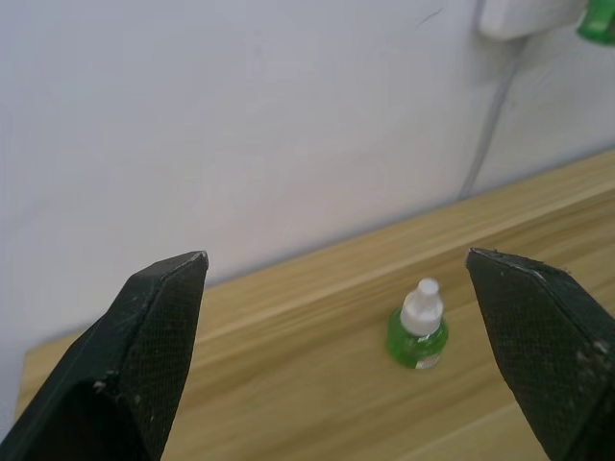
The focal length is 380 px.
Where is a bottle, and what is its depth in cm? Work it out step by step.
Pixel: (417, 336)
Edge pixels: (388, 323), (445, 323)
Span in pixels = 445 - 388 = 57 px
Real span ≈ 4.4 cm
Depth = focal length × real span / span in pixels = 380 × 4.4 / 57 = 29.3 cm
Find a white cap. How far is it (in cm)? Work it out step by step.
Pixel: (421, 312)
Edge pixels: (404, 302), (442, 311)
Span in pixels = √((442 - 404)² + (311 - 302)²) = 39 px
Real span ≈ 2.7 cm
Depth = focal length × real span / span in pixels = 380 × 2.7 / 39 = 26.3 cm
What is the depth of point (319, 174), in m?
0.33
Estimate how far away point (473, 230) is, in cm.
37.8
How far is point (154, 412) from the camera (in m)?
0.07
